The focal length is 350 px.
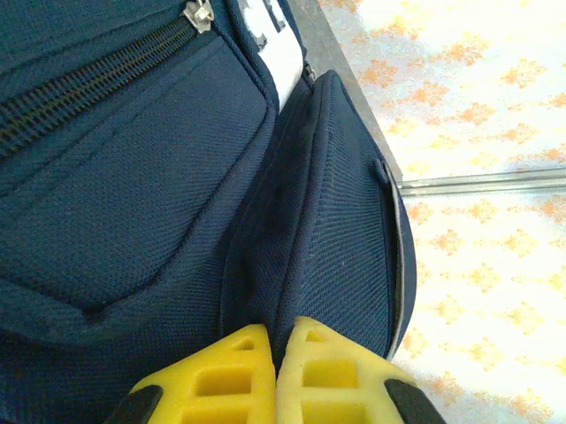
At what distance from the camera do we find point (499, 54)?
47.8 centimetres

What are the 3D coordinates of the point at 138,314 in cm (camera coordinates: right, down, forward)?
(-3.4, 2.5, 8.4)

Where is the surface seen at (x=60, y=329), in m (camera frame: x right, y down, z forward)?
(-0.045, 0.024, 0.071)

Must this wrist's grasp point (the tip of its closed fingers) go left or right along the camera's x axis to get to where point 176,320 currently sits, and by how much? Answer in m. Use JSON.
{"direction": "left", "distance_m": 0.031}

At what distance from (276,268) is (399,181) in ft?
2.424

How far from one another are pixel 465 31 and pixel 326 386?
530mm

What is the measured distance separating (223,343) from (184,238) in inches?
1.36

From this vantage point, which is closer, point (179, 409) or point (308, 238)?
point (179, 409)

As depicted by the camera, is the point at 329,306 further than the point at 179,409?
Yes

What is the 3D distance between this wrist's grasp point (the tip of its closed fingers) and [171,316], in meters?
0.033

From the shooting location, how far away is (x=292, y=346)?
7.6cm

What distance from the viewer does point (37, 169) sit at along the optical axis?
73 mm

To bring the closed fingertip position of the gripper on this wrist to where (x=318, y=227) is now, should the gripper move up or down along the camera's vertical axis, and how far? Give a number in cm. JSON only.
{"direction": "up", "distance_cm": 3.0}

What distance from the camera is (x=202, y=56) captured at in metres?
0.117

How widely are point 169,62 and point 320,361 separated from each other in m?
0.096

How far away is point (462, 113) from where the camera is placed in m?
0.592

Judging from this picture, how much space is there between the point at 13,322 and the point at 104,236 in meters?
0.024

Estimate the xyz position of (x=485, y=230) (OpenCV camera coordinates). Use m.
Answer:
(0.425, 0.036, 0.711)

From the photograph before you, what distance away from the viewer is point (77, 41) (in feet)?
0.273

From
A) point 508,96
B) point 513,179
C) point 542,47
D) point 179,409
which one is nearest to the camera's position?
point 179,409

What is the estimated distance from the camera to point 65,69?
8.1 cm

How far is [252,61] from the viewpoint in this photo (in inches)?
5.59

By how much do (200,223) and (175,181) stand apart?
0.048 feet

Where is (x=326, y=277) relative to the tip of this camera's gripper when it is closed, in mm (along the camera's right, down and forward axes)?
(14, -14, 19)

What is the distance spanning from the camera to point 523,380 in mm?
578

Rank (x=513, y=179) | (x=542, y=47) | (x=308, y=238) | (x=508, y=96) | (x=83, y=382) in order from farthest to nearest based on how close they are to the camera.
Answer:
(x=513, y=179)
(x=508, y=96)
(x=542, y=47)
(x=308, y=238)
(x=83, y=382)
